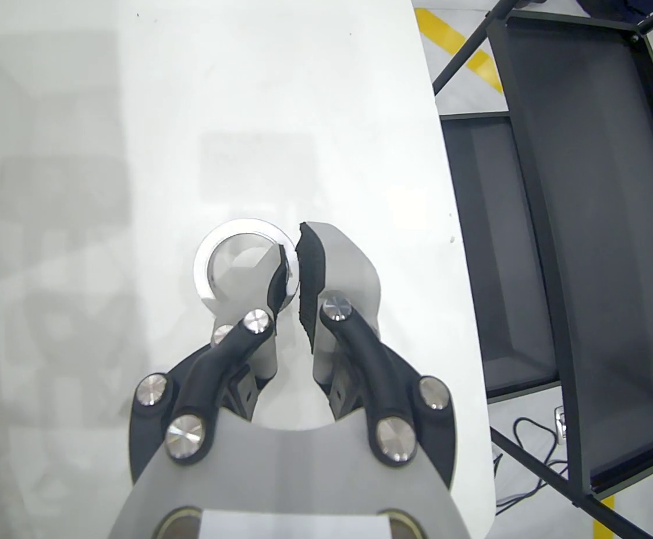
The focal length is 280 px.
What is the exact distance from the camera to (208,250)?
0.147 meters

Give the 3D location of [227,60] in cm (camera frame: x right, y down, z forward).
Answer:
(-5.9, -12.4, 14.7)

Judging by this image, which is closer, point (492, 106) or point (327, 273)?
point (327, 273)

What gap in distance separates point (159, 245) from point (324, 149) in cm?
10.9

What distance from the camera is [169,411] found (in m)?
0.067

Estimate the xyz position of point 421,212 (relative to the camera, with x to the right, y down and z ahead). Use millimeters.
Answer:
(57, -35, 172)

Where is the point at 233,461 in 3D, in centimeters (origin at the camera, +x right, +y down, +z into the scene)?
(-1.9, 3.9, 5.6)

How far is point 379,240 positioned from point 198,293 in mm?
107

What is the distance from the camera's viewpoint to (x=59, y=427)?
0.447ft

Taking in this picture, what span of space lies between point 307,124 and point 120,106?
0.108 metres

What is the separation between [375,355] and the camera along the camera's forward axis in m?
0.078

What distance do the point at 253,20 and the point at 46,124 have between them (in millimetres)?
136

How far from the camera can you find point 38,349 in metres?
0.133

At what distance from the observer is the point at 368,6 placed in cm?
16.3

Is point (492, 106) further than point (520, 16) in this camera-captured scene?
Yes

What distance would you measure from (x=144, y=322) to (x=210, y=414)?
4.26 inches

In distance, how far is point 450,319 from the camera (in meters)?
0.178

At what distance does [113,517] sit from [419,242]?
236mm

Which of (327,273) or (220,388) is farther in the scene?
(327,273)

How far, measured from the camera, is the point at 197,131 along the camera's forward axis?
145mm

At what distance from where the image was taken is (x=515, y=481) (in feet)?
3.152

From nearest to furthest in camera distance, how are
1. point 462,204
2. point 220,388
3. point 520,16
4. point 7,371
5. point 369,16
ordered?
point 220,388, point 7,371, point 369,16, point 520,16, point 462,204

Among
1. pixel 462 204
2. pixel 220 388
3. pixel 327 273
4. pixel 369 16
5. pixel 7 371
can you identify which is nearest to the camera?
pixel 220 388
